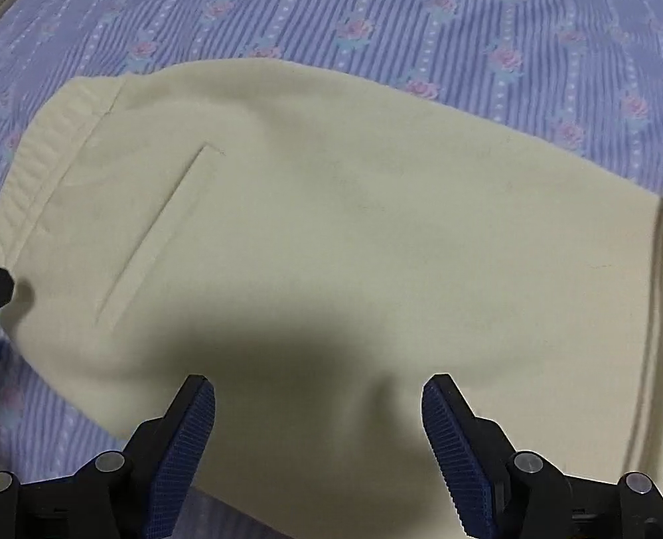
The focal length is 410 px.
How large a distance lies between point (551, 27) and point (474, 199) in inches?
6.65

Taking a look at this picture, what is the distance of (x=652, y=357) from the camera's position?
0.498 feet

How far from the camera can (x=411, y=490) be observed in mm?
142

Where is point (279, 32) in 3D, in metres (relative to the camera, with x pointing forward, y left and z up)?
(0.217, 0.030, 0.145)

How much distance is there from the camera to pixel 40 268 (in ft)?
0.584

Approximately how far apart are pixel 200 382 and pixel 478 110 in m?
0.186

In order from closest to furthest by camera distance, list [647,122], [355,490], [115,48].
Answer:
[355,490], [647,122], [115,48]

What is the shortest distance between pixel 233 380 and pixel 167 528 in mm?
90

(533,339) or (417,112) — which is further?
(417,112)

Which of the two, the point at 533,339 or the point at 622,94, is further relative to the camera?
the point at 622,94

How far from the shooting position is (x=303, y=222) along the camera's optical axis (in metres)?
0.176

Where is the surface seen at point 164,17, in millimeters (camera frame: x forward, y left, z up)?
(232, 117, 181)

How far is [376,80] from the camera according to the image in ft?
0.665

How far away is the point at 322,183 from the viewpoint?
7.12 inches

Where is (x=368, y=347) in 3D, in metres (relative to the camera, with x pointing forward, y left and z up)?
(0.159, -0.015, -0.031)

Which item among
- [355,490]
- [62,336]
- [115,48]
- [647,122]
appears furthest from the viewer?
[115,48]

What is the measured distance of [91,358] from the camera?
0.537ft

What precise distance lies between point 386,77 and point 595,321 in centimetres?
16.4

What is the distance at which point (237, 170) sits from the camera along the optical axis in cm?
18.6

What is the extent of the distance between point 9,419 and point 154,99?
20.7 cm

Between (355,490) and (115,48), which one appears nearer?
(355,490)

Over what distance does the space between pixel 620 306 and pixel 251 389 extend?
0.175 m

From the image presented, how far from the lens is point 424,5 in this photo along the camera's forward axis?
22.3 centimetres
